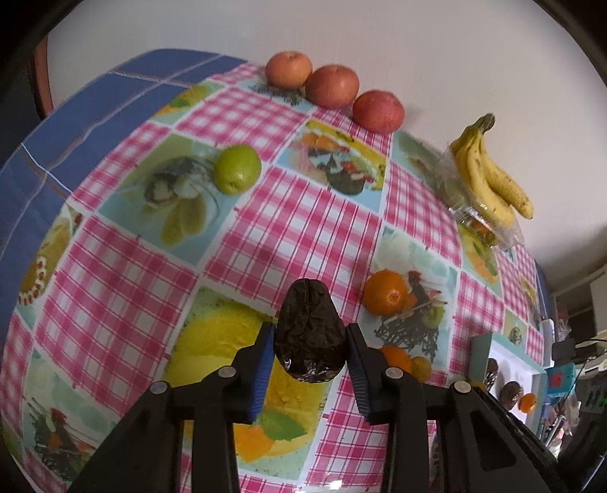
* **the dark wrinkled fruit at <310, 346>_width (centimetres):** 3.4
